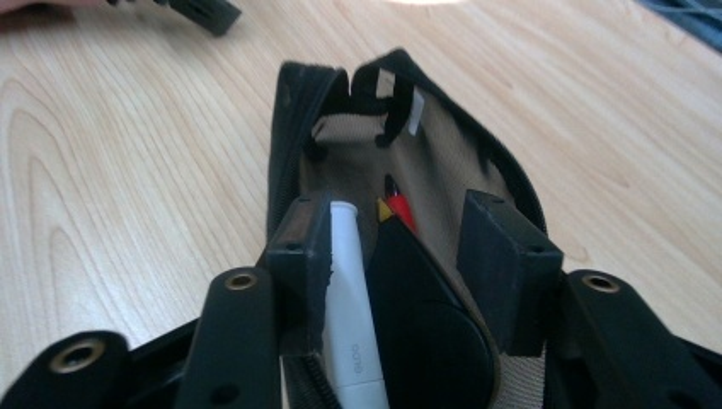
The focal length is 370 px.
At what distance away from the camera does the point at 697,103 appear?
0.891 ft

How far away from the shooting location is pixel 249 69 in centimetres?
24.8

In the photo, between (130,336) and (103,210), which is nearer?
(130,336)

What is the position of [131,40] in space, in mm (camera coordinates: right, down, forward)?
(-157, -113, 252)

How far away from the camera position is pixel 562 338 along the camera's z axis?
71 millimetres

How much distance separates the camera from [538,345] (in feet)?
0.25

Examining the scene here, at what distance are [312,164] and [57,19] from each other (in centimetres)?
22.0

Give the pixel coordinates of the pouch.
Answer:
[443, 161]

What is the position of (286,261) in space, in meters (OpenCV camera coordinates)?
(-0.014, 0.011, 0.073)

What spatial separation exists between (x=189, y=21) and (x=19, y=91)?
11.4 centimetres

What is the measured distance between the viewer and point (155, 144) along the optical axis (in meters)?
0.21

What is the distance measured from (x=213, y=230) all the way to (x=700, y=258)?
265mm

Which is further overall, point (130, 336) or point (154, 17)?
point (154, 17)

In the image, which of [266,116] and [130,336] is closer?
[130,336]

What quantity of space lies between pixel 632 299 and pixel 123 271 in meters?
0.19

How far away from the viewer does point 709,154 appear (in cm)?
24.6

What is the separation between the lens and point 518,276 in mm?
73

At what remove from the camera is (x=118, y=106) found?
0.22 meters
